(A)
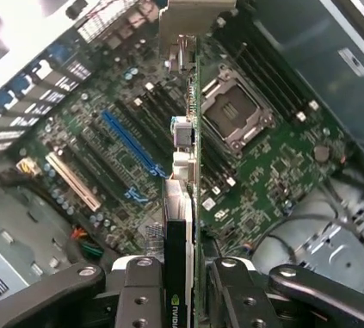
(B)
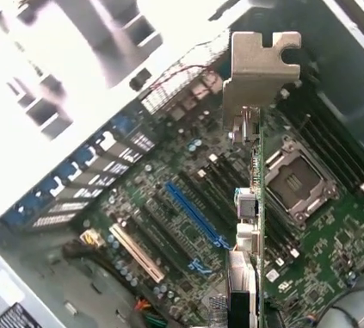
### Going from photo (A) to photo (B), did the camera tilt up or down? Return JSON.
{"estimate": "up"}

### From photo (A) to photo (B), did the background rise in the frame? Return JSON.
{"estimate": "no"}

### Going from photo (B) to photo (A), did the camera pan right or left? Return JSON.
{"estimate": "right"}

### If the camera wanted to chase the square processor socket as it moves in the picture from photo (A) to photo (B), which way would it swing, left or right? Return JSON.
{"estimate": "right"}

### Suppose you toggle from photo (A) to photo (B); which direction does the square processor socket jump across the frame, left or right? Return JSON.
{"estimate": "right"}

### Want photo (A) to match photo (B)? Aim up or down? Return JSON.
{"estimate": "up"}

